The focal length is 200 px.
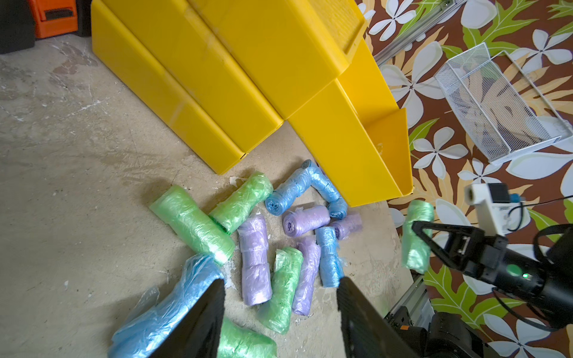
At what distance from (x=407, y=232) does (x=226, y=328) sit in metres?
0.318

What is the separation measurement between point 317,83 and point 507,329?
811 millimetres

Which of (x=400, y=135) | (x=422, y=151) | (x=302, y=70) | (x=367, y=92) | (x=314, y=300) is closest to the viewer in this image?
(x=302, y=70)

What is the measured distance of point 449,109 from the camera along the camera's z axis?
63.4cm

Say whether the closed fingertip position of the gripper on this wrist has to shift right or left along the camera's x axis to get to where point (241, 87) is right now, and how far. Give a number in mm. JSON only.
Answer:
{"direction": "left", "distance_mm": 41}

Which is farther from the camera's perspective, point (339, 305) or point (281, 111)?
point (281, 111)

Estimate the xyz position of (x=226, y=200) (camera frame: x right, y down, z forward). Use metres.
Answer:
(-0.079, 0.030, 0.272)

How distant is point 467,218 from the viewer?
0.595 meters

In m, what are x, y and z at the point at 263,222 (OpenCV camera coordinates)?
(-0.031, 0.062, 0.286)

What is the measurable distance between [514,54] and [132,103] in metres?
0.883

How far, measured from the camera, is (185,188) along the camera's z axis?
26.4 cm

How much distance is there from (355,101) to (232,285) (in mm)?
320

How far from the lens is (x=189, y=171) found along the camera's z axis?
0.276m

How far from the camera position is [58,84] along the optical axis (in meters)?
0.213

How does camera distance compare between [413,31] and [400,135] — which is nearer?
[400,135]

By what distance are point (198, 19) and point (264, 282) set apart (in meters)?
0.273

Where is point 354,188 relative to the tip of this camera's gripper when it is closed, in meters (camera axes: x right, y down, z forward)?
(0.074, -0.038, 0.118)

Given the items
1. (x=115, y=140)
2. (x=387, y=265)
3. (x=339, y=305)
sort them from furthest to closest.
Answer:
1. (x=387, y=265)
2. (x=115, y=140)
3. (x=339, y=305)

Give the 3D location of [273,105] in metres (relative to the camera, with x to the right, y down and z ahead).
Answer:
(-0.010, -0.063, 0.190)

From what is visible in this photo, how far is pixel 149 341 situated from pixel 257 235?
0.467 ft

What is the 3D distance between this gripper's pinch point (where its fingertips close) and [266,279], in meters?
0.187

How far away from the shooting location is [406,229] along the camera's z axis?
1.170 ft

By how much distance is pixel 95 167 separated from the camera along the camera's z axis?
21.1 cm

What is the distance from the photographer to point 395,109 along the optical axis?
32.0cm

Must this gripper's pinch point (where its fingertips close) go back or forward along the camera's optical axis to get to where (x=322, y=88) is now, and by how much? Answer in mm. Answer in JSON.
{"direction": "forward", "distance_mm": 67}

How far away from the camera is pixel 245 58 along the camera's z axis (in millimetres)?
172

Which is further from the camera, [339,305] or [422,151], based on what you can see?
[422,151]
